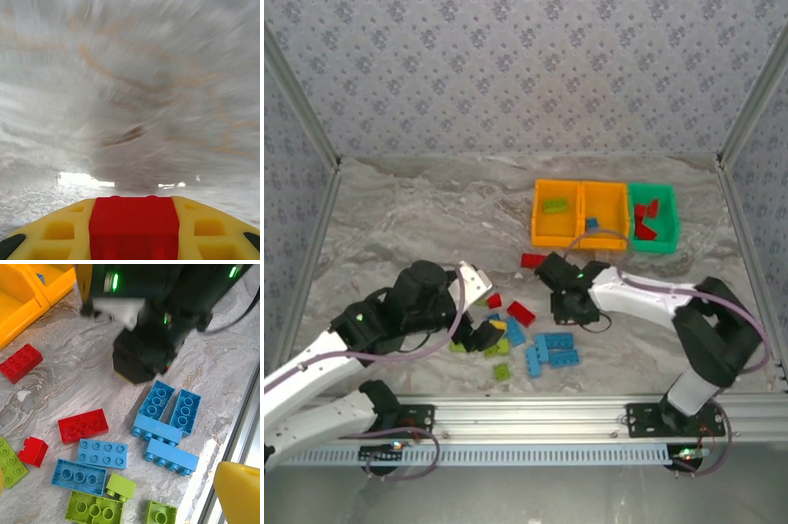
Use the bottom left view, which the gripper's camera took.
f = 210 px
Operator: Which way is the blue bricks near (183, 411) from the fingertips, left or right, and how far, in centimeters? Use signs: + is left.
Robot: -11
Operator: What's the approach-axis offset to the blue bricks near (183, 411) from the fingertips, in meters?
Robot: 0.20
